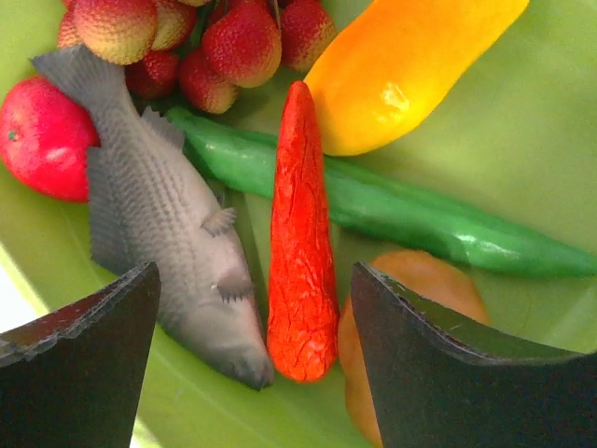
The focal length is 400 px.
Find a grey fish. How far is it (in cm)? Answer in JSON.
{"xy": [160, 219], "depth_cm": 20.9}
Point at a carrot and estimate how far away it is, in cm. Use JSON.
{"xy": [303, 301], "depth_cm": 19.1}
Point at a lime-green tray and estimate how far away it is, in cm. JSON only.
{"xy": [528, 145], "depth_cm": 20.1}
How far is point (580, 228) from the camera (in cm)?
19.1
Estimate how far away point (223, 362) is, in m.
0.209
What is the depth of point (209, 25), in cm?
20.8
